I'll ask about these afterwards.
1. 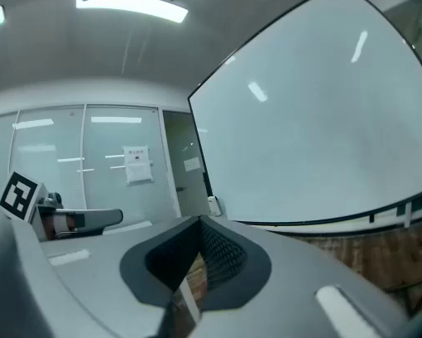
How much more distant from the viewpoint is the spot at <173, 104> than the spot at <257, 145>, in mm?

1389

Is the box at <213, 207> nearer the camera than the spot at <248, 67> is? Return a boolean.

False

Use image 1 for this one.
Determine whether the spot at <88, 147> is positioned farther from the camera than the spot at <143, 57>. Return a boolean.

False

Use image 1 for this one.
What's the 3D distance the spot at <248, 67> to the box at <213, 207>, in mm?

749

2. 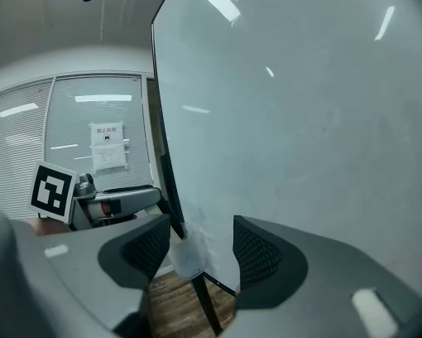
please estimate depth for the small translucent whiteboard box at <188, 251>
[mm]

212

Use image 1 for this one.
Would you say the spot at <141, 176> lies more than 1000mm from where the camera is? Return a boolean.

True

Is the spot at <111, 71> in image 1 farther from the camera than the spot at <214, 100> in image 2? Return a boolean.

True

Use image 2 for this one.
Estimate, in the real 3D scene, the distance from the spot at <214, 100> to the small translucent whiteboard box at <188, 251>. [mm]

259

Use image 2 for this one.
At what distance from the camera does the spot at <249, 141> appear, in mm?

135

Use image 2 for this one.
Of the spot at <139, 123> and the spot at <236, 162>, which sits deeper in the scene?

spot at <139, 123>

